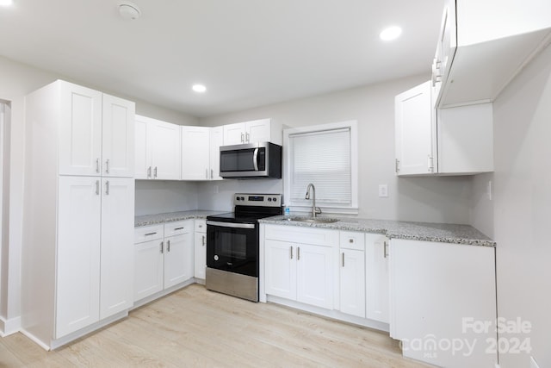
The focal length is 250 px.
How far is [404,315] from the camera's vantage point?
1861 mm

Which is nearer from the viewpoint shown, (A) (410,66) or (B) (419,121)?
(B) (419,121)

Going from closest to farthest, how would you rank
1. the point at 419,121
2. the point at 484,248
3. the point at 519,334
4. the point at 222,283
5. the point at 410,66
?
the point at 519,334
the point at 484,248
the point at 419,121
the point at 410,66
the point at 222,283

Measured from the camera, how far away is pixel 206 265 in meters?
3.14

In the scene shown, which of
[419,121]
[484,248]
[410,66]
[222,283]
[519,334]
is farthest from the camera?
[222,283]

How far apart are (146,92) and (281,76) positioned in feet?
5.55

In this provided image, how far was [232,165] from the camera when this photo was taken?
3.21 m

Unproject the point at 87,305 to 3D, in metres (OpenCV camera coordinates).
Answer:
(-1.61, 1.04, 2.12)

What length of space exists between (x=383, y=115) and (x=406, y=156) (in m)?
0.79

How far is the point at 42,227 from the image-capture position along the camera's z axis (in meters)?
2.04

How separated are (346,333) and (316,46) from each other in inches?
97.6

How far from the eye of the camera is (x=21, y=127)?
2.24 m

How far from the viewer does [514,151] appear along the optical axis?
137 centimetres

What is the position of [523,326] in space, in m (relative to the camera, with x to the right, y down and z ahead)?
(1.25, 0.72, 1.25)

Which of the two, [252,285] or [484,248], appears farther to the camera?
[252,285]

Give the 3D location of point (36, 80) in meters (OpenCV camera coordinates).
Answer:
(-2.26, -0.98, 2.34)

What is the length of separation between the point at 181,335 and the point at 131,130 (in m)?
1.97

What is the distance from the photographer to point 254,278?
276cm

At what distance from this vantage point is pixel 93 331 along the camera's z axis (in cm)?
220

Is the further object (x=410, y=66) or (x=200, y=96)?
(x=200, y=96)

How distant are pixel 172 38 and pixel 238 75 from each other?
2.54 ft

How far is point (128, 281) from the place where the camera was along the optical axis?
95.8 inches

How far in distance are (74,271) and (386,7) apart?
120 inches
